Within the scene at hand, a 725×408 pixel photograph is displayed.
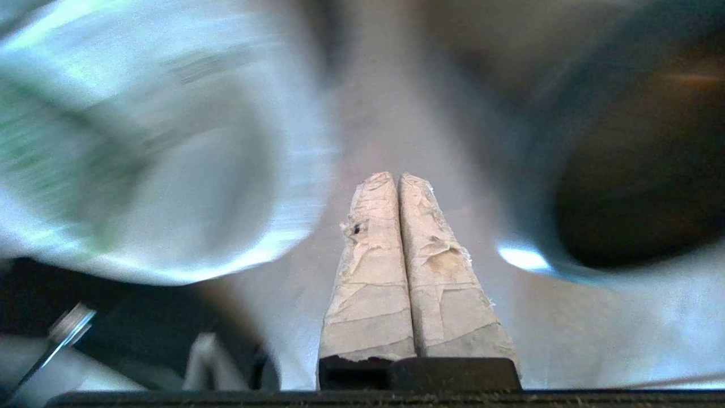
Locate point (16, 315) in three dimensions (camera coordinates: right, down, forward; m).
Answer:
(-0.413, 0.132, 0.429)

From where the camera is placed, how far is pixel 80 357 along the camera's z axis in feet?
1.473

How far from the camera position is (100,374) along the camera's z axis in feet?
1.514

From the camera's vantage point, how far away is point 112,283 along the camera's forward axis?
1.654 ft

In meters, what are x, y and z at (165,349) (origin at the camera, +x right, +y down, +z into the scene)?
(-0.286, 0.207, 0.519)

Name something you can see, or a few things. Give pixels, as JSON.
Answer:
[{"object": "trash bag", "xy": [141, 158]}]

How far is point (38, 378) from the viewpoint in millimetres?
429

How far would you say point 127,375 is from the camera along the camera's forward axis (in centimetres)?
48.1

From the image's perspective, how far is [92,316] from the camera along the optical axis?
0.458m

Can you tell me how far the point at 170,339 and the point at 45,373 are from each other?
0.138m

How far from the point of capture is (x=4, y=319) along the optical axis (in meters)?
0.422

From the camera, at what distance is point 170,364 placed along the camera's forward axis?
517 millimetres
